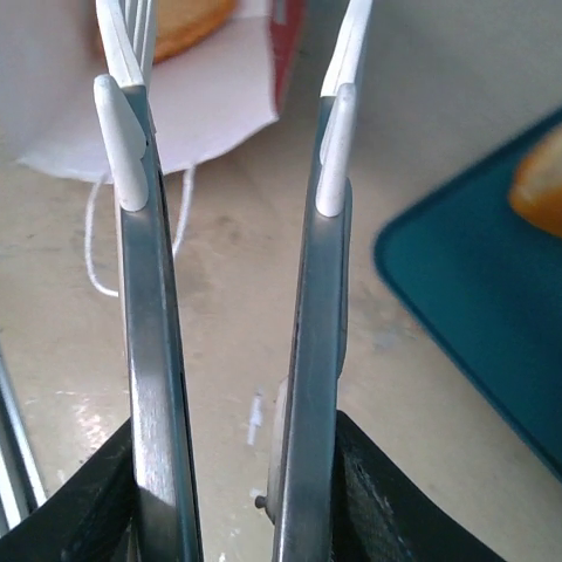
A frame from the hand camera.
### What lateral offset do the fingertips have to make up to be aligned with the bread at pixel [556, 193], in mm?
Just about 204mm right.

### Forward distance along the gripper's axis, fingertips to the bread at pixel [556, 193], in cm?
Estimated 21.5cm.

